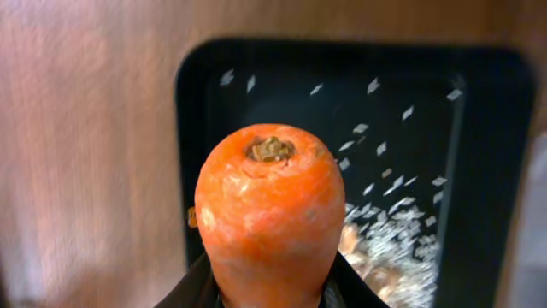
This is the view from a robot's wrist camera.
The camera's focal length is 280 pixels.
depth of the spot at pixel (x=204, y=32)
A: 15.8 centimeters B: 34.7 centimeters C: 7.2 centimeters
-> A: 15.8 centimeters
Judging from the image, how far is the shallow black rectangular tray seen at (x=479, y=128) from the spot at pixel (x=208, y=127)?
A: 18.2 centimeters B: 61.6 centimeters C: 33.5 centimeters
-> A: 18.2 centimeters
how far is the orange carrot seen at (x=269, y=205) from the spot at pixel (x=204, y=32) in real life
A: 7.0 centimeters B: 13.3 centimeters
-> B: 13.3 centimeters
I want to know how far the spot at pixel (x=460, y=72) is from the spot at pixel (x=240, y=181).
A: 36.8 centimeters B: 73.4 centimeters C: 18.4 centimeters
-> C: 18.4 centimeters
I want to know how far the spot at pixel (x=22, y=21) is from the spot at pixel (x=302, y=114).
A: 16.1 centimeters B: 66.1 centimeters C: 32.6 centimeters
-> A: 16.1 centimeters
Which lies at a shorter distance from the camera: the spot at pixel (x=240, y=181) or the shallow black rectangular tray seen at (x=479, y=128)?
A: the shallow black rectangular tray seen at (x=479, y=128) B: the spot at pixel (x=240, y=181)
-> B: the spot at pixel (x=240, y=181)
